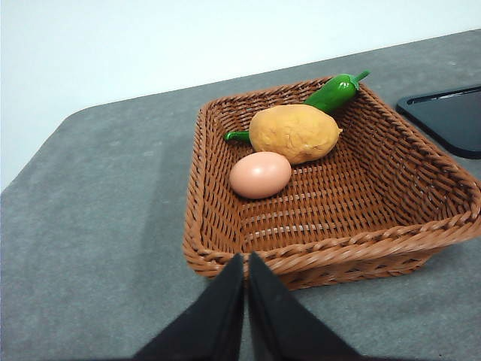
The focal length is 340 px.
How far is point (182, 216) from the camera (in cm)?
34.6
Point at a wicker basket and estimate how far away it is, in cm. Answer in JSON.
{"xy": [363, 212], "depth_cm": 29.3}
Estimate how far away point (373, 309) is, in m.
0.228
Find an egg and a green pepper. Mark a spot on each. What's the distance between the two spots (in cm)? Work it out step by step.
Egg: pixel (261, 173), depth ≈ 30.7 cm
Green pepper: pixel (341, 88), depth ≈ 37.6 cm
Difference across the image ≈ 13.2 cm
Depth difference = 37.6 − 30.7 = 6.9 cm
Total distance = √(difference across the image² + depth difference²) = √(13.2² + 6.9²) = 14.9 cm
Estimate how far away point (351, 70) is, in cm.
63.3
